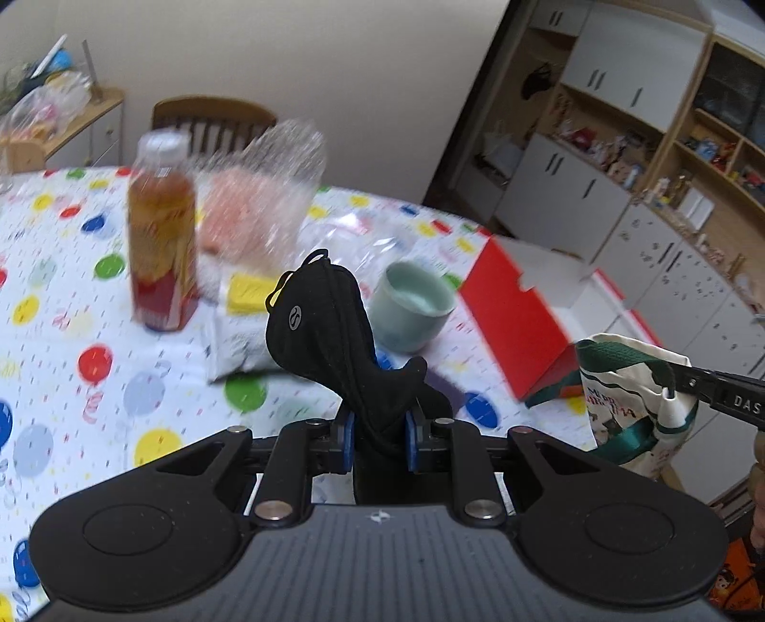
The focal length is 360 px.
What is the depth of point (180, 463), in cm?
7.5
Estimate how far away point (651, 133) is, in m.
1.547
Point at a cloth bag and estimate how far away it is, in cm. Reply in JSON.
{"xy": [641, 422], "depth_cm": 19.2}
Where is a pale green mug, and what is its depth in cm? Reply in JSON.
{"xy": [394, 320], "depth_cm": 37.4}
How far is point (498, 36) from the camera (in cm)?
229.9
